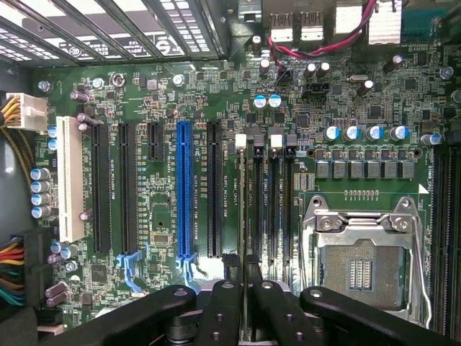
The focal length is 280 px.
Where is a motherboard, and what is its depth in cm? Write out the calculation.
Position in the image: (300, 169)
Edges: (50, 186), (432, 183)
Apparent size = sqrt((432 - 50)**2 + (186 - 183)**2) = 382 px
Real size ~ 26.5 cm
Distance = focal length * real size / apparent size = 280 * 26.5 / 382 = 19.4 cm
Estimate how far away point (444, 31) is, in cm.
17.5
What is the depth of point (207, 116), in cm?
19.5
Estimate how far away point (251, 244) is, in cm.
19.4
